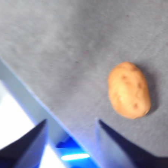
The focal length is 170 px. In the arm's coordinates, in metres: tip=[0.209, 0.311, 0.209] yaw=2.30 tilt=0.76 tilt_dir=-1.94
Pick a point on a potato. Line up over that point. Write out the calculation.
Potato: pixel (129, 90)
Where the gripper would land: (116, 133)
Gap right in the image ≈ 0.034 m
Gap up in the image ≈ 0.061 m
Image right, in the arm's axes = (cos(yaw), sin(yaw)) = (cos(2.30), sin(2.30)) = (-0.666, 0.746)
Image up, in the arm's axes = (-sin(yaw), cos(yaw)) = (-0.746, -0.666)
Move = gap right × image right + gap up × image up = 0.034 × (-0.666, 0.746) + 0.061 × (-0.746, -0.666) = (-0.068, -0.015) m
New position = tip + move = (0.209, 0.311) + (-0.068, -0.015) = (0.141, 0.296) m
Length of the move = √((-0.068)² + (-0.015)²) = 0.070 m
Lined up before moving (within 0.02 m)? 0.070 ≥ 0.02, so no
